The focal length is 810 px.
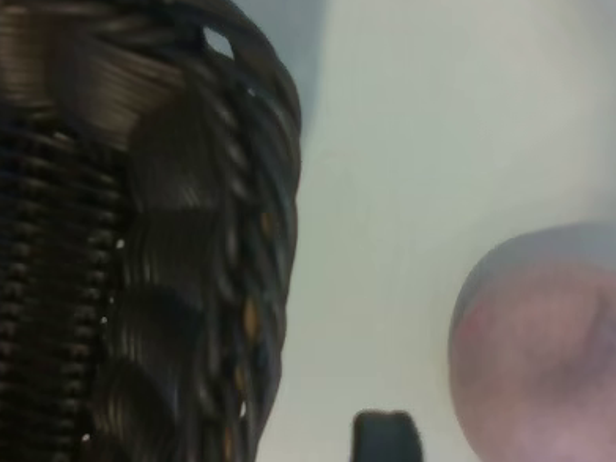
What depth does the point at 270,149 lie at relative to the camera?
0.15 metres

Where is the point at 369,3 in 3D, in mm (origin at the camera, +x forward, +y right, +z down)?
(245, 19, -69)

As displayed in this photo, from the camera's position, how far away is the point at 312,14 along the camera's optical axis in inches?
9.64

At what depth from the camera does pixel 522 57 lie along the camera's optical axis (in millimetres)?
249

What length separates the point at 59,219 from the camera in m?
0.24

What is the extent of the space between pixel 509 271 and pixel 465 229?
0.02 metres

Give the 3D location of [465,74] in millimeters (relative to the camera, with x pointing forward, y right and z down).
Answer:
(248, 48, -48)

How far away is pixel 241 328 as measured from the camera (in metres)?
0.16

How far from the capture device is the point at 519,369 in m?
0.23

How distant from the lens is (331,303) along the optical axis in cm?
25.1

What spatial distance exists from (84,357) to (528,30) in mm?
167

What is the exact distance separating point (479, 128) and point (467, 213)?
2.6cm

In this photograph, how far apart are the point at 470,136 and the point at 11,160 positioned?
5.40 inches

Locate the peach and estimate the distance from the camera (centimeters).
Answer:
[578, 361], 22.7 centimeters

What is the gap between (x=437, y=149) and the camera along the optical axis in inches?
9.81
